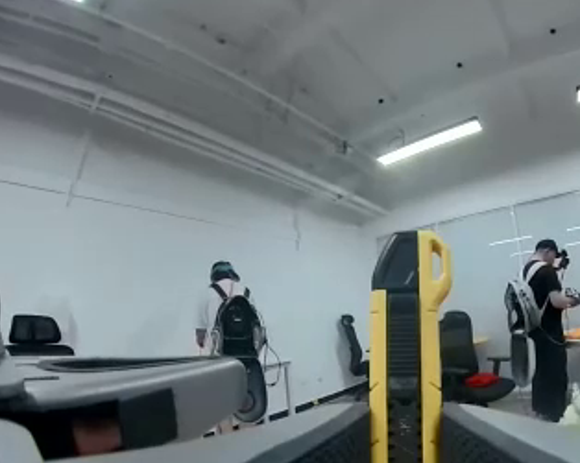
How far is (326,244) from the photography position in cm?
428.1

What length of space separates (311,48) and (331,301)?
10.795ft

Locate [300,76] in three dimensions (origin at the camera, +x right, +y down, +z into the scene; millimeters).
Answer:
(24, -1900, 3400)

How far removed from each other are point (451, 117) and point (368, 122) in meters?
1.188

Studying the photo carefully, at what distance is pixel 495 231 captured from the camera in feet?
9.925

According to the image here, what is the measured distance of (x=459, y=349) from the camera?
201.8cm

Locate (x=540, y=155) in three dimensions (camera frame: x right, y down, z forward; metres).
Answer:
(3.203, -1.193, 2.719)

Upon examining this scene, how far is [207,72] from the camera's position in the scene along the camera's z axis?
9.537ft

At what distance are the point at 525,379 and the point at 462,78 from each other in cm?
336.3

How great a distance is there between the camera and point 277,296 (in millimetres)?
3566

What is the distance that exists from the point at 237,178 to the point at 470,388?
11.158 ft

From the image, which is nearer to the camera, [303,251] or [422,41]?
[422,41]

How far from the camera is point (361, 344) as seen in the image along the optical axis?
13.606 ft

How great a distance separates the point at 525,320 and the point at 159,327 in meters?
3.187

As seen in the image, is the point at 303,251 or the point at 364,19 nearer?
the point at 364,19

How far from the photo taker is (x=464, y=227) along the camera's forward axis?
3.409m

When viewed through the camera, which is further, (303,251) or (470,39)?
(303,251)

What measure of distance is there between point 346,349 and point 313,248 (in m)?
1.622

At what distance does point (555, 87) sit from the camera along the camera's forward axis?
7.703ft

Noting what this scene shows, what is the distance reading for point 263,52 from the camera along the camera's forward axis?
10.269 feet

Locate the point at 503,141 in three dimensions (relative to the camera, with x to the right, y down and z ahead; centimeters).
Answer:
(291.4, -145.7, 318.3)
